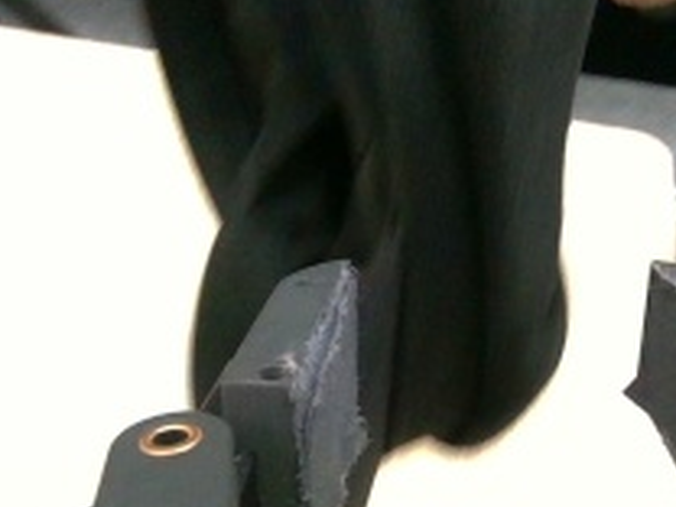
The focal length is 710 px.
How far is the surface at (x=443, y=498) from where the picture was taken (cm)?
approximately 28.7 cm
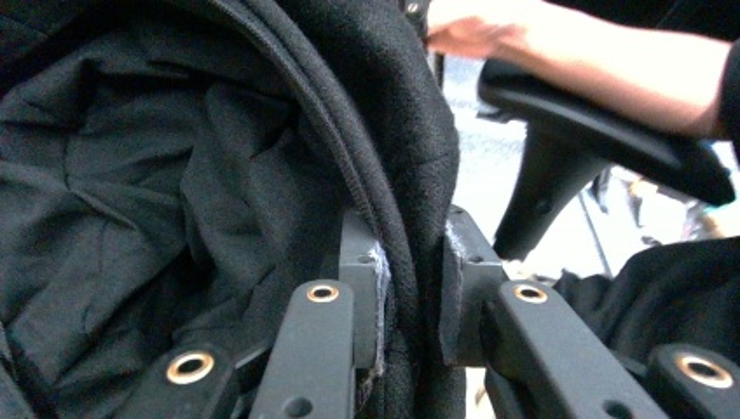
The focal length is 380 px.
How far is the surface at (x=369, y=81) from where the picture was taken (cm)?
approximately 8.5 cm
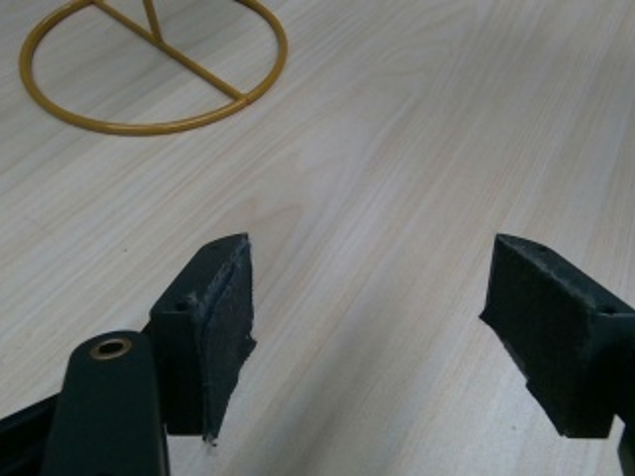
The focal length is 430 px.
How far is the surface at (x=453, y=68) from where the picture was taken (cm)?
approximately 28.8 cm
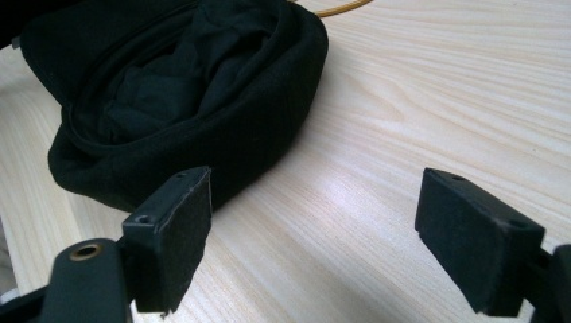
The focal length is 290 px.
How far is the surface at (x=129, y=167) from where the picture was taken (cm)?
approximately 14.5 cm
